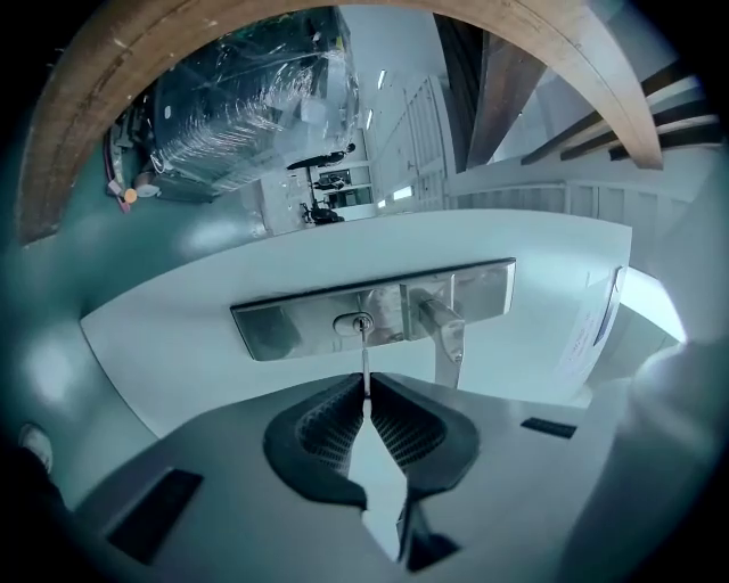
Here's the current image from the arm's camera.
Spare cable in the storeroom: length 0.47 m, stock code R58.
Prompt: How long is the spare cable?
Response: 0.47 m

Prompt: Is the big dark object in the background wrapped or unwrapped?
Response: It is wrapped in clear plastic.

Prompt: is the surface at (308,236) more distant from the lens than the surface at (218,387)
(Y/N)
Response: N

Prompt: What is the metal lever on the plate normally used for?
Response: It is normally pressed down to open a door.

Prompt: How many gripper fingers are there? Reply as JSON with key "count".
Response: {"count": 2}

